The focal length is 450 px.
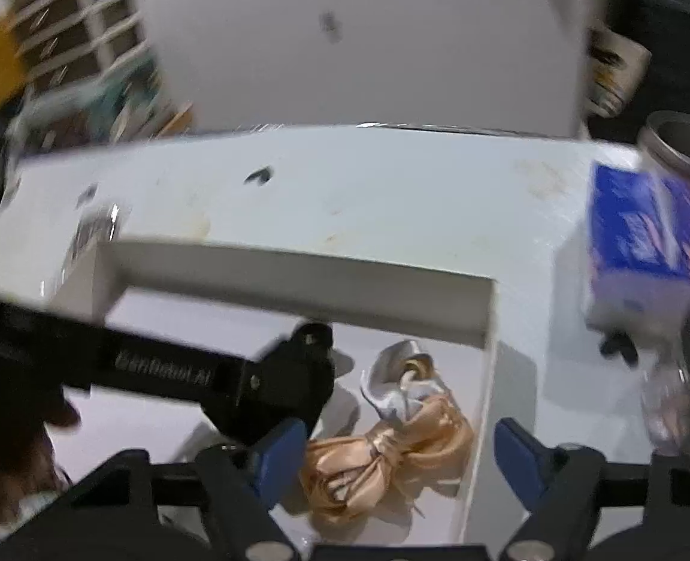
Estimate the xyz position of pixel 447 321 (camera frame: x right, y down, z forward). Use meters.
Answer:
(0.062, 0.025, 0.263)

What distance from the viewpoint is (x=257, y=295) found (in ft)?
1.02

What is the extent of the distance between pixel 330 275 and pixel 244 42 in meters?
1.03

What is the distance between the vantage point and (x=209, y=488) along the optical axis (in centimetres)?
7.3

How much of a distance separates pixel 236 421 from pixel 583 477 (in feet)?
0.54

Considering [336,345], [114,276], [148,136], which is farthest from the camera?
[148,136]

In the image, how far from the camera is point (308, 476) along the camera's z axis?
197 mm

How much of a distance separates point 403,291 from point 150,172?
1.271 feet

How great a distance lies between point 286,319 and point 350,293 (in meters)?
0.05

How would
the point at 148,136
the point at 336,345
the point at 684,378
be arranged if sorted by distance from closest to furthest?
the point at 684,378 < the point at 336,345 < the point at 148,136

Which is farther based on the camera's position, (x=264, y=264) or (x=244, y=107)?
(x=244, y=107)

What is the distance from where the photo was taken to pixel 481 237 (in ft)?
1.07

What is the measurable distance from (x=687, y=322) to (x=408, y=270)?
154 millimetres

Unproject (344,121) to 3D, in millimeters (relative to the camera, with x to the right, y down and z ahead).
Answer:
(-11, -427, 1147)

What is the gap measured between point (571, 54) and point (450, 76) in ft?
0.96

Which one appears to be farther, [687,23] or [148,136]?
[148,136]

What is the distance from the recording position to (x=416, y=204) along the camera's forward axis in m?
0.36

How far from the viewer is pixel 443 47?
0.92m

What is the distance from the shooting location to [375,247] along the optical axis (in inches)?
13.28

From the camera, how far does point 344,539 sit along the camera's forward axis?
0.643 feet

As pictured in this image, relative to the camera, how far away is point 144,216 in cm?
43.5

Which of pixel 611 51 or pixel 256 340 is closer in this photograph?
pixel 256 340

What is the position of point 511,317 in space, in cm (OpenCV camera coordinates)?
(10.7, 2.3, 27.2)
